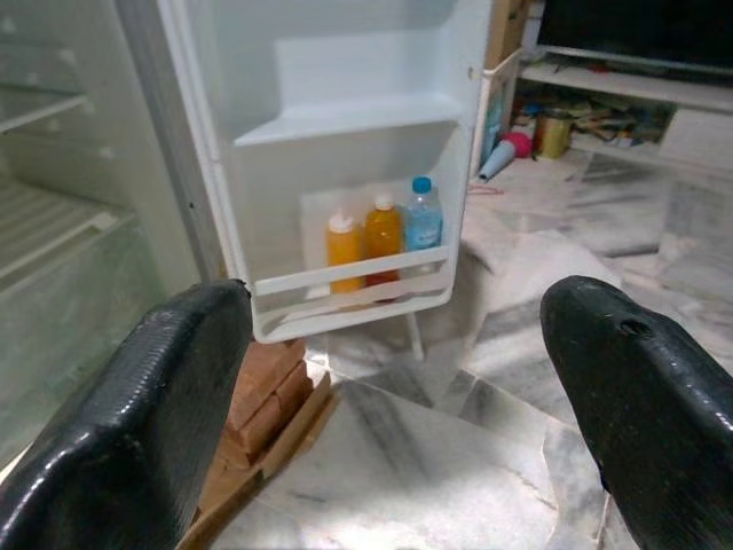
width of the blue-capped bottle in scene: 5.7 centimeters
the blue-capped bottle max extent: 11.8 centimeters
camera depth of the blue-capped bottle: 73.2 centimeters
